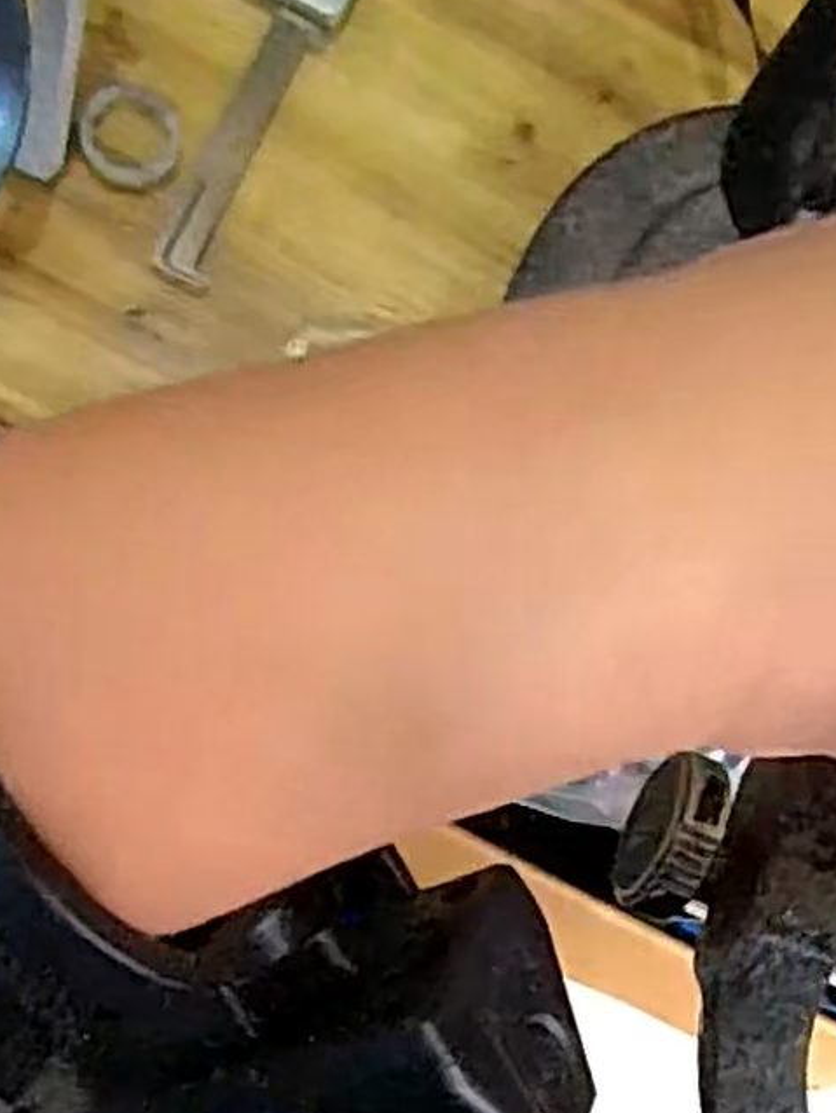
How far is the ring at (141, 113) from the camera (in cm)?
54.0
